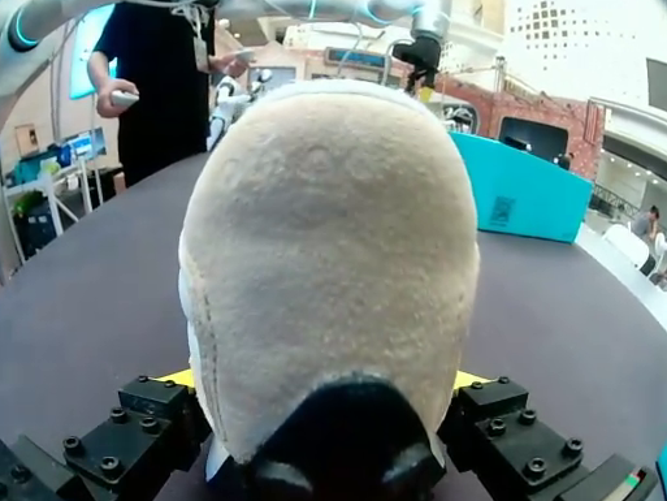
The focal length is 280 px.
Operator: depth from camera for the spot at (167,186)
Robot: Around 46 cm.
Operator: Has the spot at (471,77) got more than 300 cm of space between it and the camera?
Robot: Yes.
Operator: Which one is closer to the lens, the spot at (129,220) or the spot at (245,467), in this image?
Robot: The spot at (245,467).
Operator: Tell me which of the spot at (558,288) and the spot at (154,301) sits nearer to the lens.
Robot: The spot at (154,301).
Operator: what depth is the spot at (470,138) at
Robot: Around 39 cm.
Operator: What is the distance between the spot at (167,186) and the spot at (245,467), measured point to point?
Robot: Around 54 cm.
